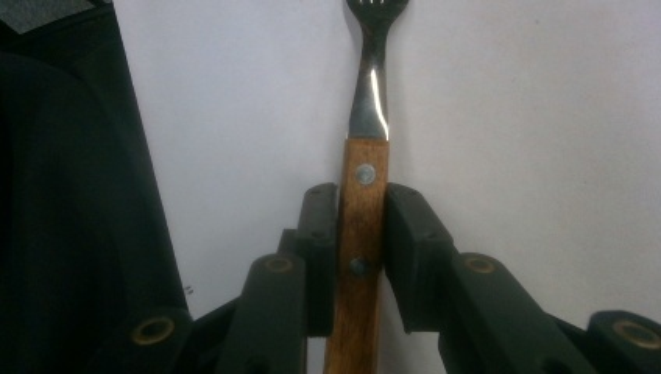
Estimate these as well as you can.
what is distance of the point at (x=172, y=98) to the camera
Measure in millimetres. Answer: About 123 millimetres.
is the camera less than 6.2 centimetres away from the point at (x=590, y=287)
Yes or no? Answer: No.
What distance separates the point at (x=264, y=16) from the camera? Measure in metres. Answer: About 0.124 metres.
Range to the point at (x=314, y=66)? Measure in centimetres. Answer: About 12.0 centimetres.
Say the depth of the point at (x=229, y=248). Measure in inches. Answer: About 4.5 inches.
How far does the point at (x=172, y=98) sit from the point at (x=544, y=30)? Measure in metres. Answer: About 0.133 metres.
